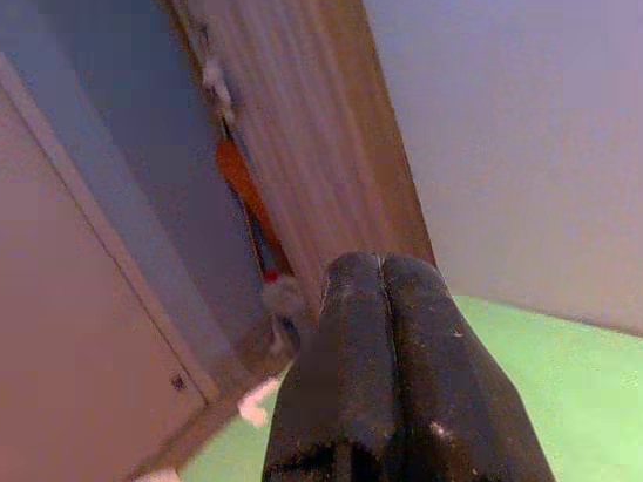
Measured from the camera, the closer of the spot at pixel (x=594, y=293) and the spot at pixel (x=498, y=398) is the spot at pixel (x=498, y=398).
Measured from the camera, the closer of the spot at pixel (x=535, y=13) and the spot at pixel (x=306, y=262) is the spot at pixel (x=535, y=13).
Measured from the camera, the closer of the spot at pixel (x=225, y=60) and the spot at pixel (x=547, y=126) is the spot at pixel (x=547, y=126).
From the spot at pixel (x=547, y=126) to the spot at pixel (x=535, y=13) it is nine centimetres.
